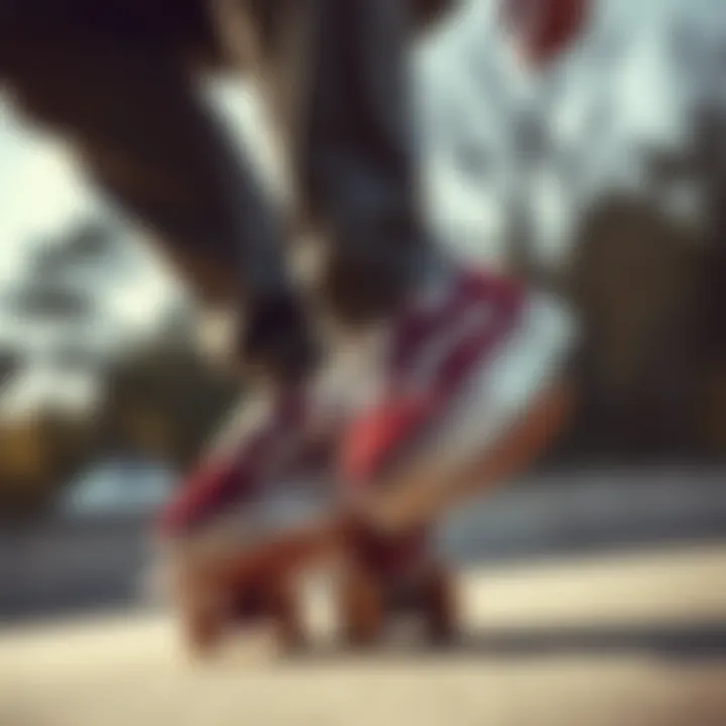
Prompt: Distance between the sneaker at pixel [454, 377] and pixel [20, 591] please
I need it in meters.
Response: 0.47m

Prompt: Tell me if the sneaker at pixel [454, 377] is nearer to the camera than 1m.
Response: no

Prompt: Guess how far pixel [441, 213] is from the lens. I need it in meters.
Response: 2.04m

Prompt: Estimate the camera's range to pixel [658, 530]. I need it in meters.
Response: 2.02m

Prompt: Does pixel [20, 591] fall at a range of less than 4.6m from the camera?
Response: yes

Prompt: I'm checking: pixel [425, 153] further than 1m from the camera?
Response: yes

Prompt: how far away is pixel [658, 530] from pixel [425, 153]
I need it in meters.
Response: 0.43m

